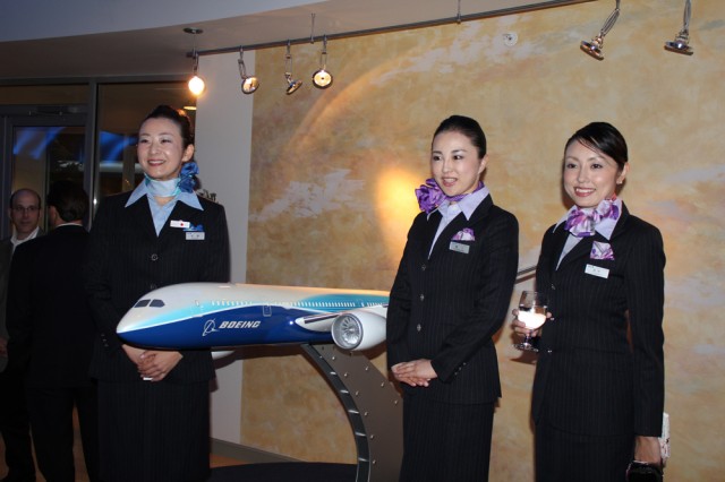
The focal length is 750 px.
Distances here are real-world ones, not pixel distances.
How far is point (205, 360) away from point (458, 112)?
2.16 m

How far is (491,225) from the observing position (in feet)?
8.37

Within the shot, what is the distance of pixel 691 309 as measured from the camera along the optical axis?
344cm

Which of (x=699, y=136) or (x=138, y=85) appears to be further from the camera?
(x=138, y=85)

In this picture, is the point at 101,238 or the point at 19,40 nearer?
the point at 101,238

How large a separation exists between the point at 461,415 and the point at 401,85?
2.43 metres

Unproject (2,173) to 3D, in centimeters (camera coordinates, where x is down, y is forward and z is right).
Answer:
(-66, 732, -353)

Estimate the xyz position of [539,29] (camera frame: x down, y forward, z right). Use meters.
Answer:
(-1.10, 3.89, 0.92)

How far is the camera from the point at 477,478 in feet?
8.36

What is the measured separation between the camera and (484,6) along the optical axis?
12.9 feet

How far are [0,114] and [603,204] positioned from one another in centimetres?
659

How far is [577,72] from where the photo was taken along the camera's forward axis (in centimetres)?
377

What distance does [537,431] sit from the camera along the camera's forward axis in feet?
8.05

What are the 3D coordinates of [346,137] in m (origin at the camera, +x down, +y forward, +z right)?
(-0.65, 4.65, -0.10)

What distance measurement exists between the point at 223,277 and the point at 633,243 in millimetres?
1502

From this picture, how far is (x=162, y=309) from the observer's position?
2.58 meters

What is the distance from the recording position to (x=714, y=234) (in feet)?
11.1

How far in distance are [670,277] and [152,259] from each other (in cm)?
235

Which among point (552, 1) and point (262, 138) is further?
point (262, 138)

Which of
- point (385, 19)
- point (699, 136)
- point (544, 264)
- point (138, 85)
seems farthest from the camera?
point (138, 85)

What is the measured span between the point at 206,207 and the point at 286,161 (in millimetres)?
2116

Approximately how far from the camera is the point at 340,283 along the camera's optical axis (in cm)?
465

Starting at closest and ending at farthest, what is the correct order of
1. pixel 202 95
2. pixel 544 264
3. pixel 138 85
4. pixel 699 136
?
pixel 544 264 < pixel 699 136 < pixel 202 95 < pixel 138 85
